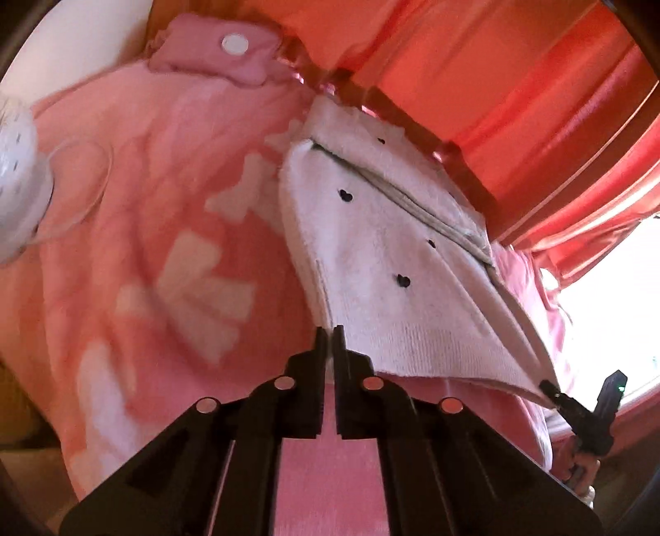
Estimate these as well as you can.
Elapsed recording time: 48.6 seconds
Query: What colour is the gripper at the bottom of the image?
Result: The gripper is black.
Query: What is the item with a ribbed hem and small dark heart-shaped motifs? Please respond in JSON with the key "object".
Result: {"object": "knit sweater"}
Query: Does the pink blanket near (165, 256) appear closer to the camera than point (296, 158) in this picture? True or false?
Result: True.
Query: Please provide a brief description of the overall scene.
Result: A pale knit garment lies partly folded on a pink blanket with lighter bow-shaped patterns, beside a reddish-orange curtain. A black gripper extends into view from the bottom, and a hand holding a second black device is visible at the right. A white object with a cord rests at the left edge.
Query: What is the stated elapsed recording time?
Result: 48.6 seconds
